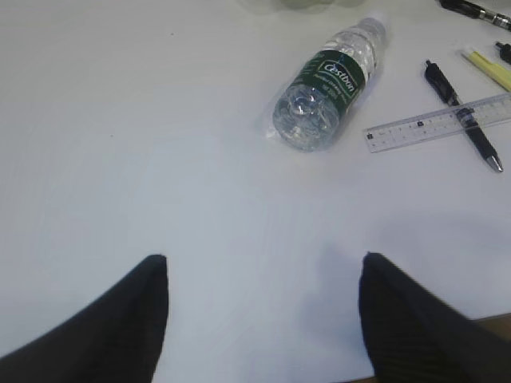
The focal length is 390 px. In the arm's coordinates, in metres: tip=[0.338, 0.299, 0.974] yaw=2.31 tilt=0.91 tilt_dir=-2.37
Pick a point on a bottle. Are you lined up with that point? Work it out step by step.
Bottle: pixel (327, 84)
Where the gripper would land if it went straight down: (269, 362)
Error right in the image ≈ 0.057 m
Error up in the image ≈ 0.224 m
Image right, in the arm's axes = (cos(yaw), sin(yaw)) = (cos(2.31), sin(2.31)) = (-0.674, 0.739)
Image up, in the arm's axes = (-sin(yaw), cos(yaw)) = (-0.739, -0.674)
Move = error right × image right + error up × image up = 0.057 × (-0.674, 0.739) + 0.224 × (-0.739, -0.674) = (-0.204, -0.109) m
Target = tip + move = (0.338, 0.299) + (-0.204, -0.109) = (0.134, 0.190) m
Length of the move = √((-0.204)² + (-0.109)²) = 0.231 m
Lined up (within 0.02 m)? 0.231 ≥ 0.02, so no
